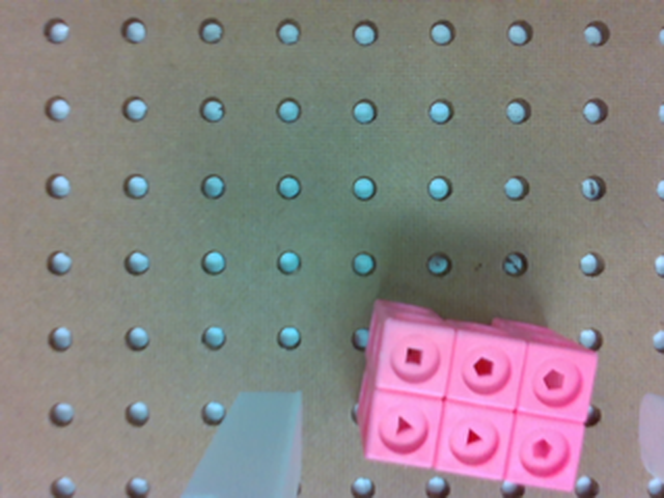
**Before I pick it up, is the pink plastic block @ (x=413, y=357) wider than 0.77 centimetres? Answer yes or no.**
Yes.

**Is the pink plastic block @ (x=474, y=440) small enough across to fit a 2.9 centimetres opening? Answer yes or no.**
Yes.

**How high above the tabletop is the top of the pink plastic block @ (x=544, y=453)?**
Measured up from the tabletop, the highest point of the pink plastic block @ (x=544, y=453) is at 3.9 centimetres.

